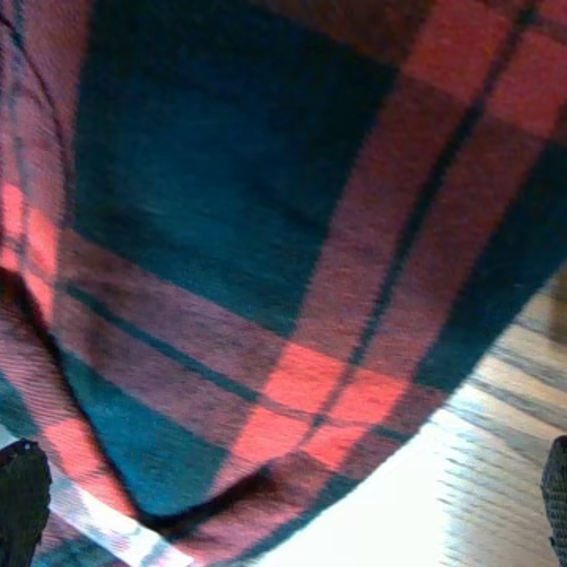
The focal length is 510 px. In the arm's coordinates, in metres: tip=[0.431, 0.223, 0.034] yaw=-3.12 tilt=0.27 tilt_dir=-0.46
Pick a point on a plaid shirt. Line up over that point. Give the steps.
Plaid shirt: at (55, 156)
Where the gripper would land: (317, 368)
Gap right in the image ≈ -0.071 m
Gap up in the image ≈ 0.051 m
Image right, in the arm's axes = (cos(yaw), sin(yaw)) = (cos(-3.12), sin(-3.12)) = (-1.000, -0.022)
Image up, in the arm's axes = (-sin(yaw), cos(yaw)) = (0.022, -1.000)
Move = gap right × image right + gap up × image up = -0.071 × (-1.000, -0.022) + 0.051 × (0.022, -1.000) = (0.072, -0.049) m
Target = tip + move = (0.431, 0.223) + (0.072, -0.049) = (0.503, 0.174) m
Distance to move = √(0.072² + (-0.049)²) = 0.087 m
Lined up already (within 0.02 m)? 0.087 ≥ 0.02, so no
